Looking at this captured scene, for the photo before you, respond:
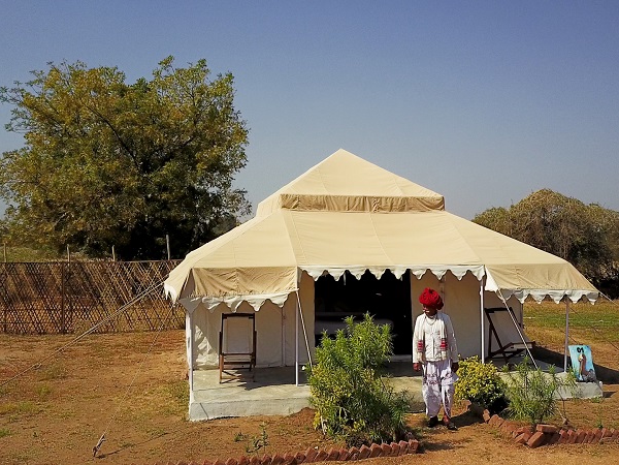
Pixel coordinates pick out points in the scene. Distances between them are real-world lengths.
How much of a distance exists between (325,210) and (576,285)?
415 cm

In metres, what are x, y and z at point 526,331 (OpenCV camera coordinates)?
(5.28, 2.40, 15.51)

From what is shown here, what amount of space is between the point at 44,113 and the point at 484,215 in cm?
1795

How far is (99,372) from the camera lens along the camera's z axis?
11.4 meters

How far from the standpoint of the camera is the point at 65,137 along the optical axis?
901 inches

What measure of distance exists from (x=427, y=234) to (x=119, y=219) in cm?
1342

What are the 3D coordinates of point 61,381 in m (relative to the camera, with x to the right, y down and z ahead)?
(-3.97, 2.39, 10.65)

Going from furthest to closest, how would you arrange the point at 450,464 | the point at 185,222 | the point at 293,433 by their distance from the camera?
the point at 185,222, the point at 293,433, the point at 450,464

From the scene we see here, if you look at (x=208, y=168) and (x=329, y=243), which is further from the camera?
(x=208, y=168)

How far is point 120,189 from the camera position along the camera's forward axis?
2174 centimetres

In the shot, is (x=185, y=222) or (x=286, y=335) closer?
(x=286, y=335)

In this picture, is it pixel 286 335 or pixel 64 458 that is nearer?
pixel 64 458

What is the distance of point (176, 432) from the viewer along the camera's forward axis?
295 inches

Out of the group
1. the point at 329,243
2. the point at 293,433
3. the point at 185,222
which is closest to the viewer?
the point at 293,433

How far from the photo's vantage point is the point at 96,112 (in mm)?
22040

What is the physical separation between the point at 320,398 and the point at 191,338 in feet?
8.05

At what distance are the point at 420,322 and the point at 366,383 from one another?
47.3 inches

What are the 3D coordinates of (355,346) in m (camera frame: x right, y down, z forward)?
(0.47, 1.17, 6.62)

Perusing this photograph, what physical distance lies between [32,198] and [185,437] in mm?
16821

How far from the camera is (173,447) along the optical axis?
6867 mm

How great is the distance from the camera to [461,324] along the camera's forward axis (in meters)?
10.4

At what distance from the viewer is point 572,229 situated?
24.6m

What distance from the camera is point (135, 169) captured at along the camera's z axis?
72.0 ft
